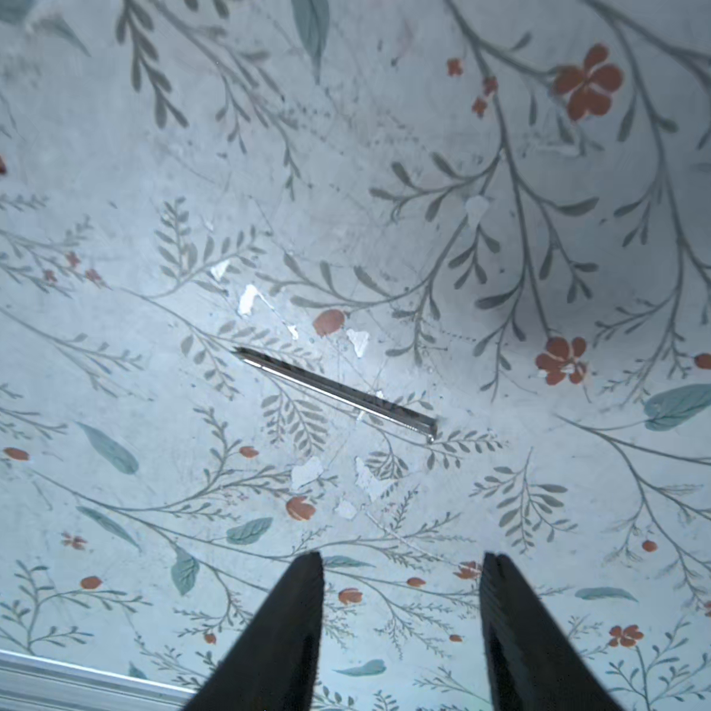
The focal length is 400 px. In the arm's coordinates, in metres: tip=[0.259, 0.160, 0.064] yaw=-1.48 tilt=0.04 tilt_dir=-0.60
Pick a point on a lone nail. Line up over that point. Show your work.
Lone nail: pixel (335, 391)
Where the gripper would land: (406, 424)
Gap right in the picture ~ -0.026 m
Gap up in the picture ~ 0.013 m
Picture right, in the arm's axes = (cos(yaw), sin(yaw)) = (cos(-1.48), sin(-1.48)) = (0.091, -0.996)
Picture up, in the arm's axes = (-sin(yaw), cos(yaw)) = (0.996, 0.091)
Move = gap right * picture right + gap up * picture up = -0.026 * (0.091, -0.996) + 0.013 * (0.996, 0.091) = (0.011, 0.027) m
New position = tip + move = (0.259, 0.160) + (0.011, 0.027) = (0.270, 0.187) m
Distance to move = sqrt(0.011**2 + 0.027**2) = 0.029 m
Lined up to begin with (within 0.02 m)? 0.029 >= 0.02, so no
